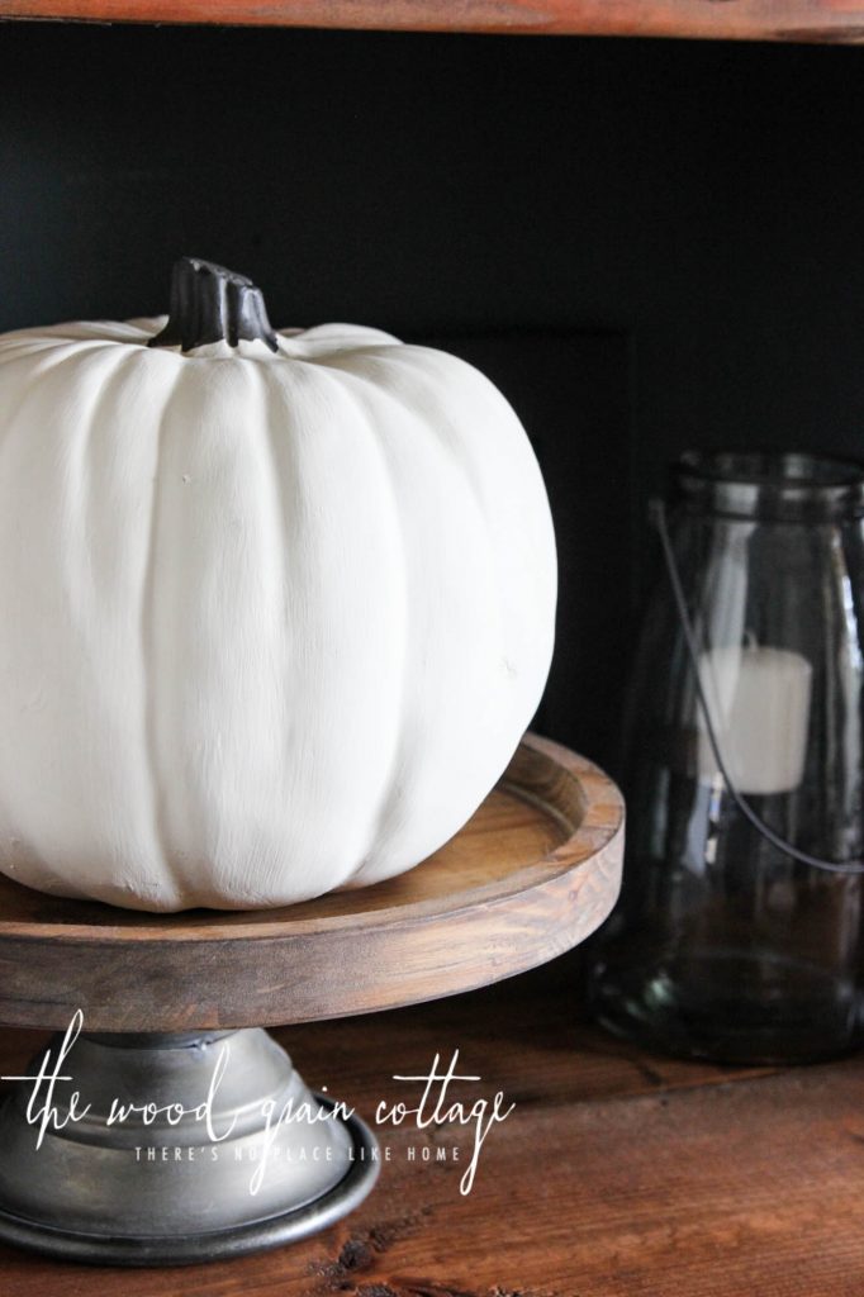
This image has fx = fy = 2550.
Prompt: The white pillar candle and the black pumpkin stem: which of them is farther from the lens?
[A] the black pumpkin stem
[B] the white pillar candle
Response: B

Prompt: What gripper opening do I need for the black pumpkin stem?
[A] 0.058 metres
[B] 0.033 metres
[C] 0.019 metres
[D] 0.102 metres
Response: B

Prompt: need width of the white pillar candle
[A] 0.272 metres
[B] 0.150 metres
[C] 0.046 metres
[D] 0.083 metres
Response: C

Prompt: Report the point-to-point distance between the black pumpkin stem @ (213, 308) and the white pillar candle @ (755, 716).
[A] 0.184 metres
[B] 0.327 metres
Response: B

